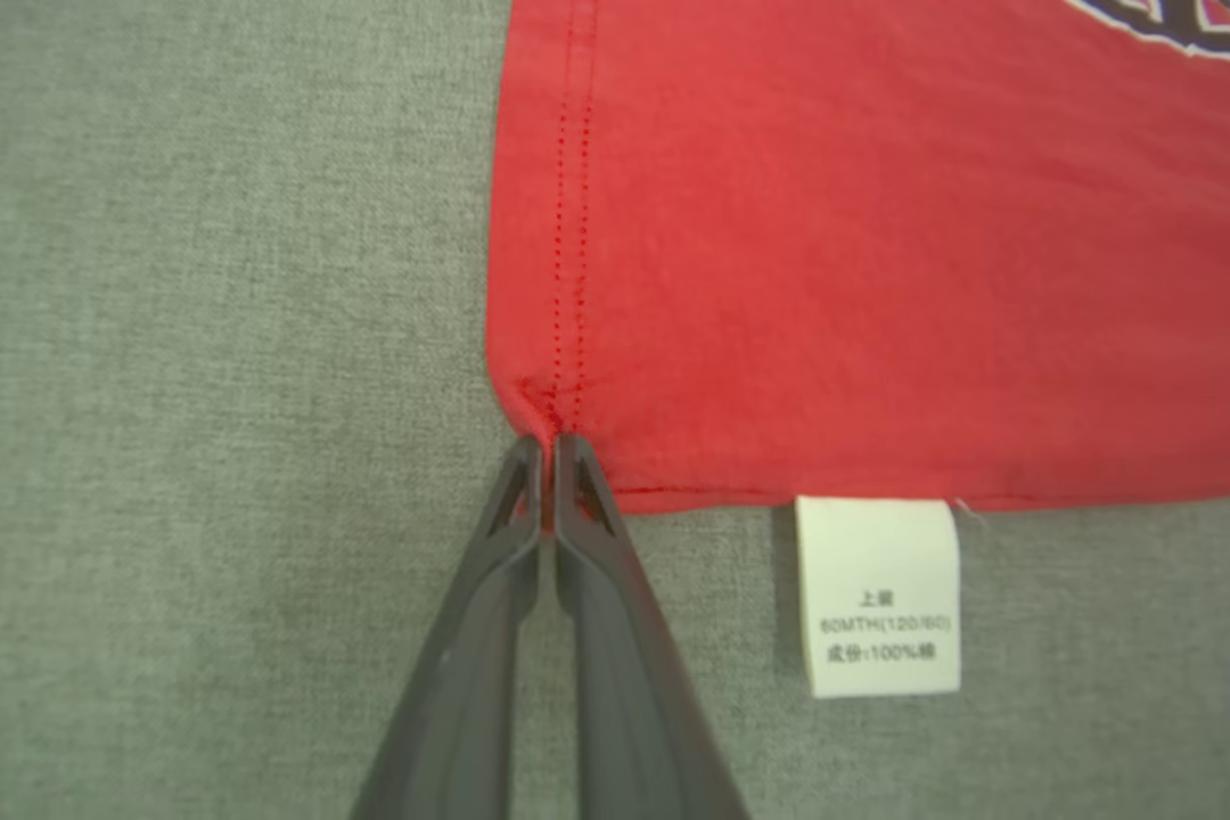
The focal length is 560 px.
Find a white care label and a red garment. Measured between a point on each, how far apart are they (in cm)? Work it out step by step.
White care label: at (879, 544), depth ≈ 9.2 cm
Red garment: at (879, 275), depth ≈ 10.9 cm
Gap across the image ≈ 5.0 cm
Depth gap = 10.9 - 9.2 = 1.7 cm
Distance = √(gap across the image² + depth gap²) = √(5.0² + 1.7²) = 5.3 cm
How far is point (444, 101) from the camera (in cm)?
10.7
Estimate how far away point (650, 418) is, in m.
0.099
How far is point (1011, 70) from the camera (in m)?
0.124
